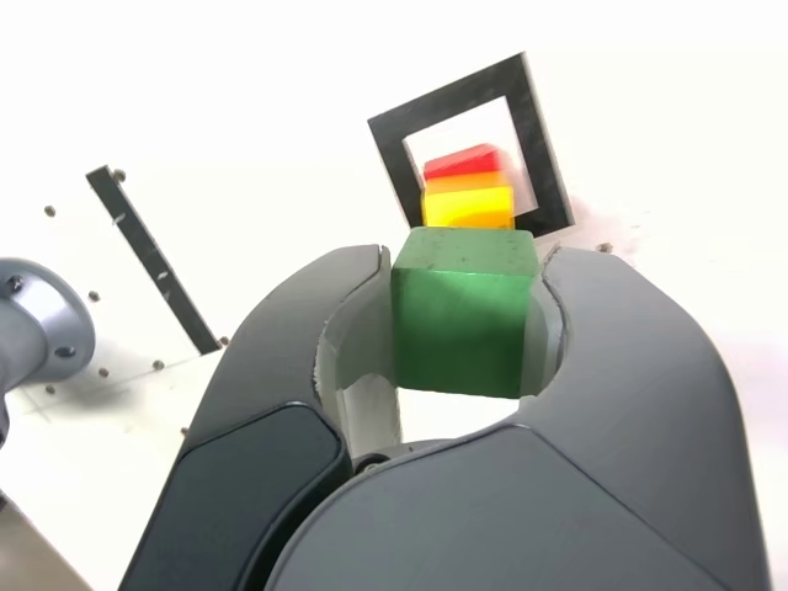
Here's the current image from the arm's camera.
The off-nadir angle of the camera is 25°.
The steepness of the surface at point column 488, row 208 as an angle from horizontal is 12°.
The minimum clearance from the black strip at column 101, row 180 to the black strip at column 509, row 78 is 17.2 cm.
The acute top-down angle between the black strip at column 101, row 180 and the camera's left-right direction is 67°.
